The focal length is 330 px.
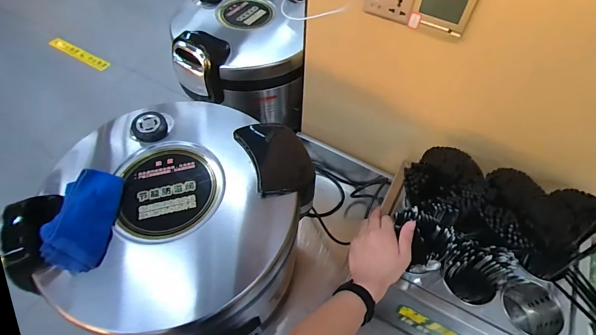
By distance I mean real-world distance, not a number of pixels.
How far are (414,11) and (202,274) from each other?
72.8cm

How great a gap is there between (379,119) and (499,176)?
0.283 m

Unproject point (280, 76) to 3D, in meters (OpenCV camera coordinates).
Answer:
(-0.045, -0.232, 0.848)

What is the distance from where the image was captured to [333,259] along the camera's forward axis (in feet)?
2.858

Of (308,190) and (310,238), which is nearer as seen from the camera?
(308,190)

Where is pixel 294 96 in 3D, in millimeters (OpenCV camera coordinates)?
(-9, -190, 896)

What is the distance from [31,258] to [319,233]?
1.932 feet

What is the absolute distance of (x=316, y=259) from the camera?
86.4cm

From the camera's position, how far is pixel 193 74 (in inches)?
33.92

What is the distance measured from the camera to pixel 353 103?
765 mm

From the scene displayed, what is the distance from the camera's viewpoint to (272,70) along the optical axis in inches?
32.56

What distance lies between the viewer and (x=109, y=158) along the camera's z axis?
946mm

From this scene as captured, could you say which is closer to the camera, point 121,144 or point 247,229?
point 247,229

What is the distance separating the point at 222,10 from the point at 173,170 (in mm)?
515

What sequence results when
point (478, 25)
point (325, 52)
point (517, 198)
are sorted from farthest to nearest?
point (325, 52) > point (517, 198) > point (478, 25)

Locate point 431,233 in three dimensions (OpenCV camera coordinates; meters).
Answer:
(0.241, 0.119, 0.604)

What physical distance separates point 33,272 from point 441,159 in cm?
67.2

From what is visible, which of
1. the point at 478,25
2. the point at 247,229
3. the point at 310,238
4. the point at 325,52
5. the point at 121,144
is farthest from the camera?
the point at 121,144

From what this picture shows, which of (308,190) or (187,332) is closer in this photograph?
(187,332)

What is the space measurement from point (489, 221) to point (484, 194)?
48mm

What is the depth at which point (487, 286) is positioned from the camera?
0.626 metres

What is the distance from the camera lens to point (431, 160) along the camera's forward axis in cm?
61.5

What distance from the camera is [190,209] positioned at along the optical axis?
1.749 ft
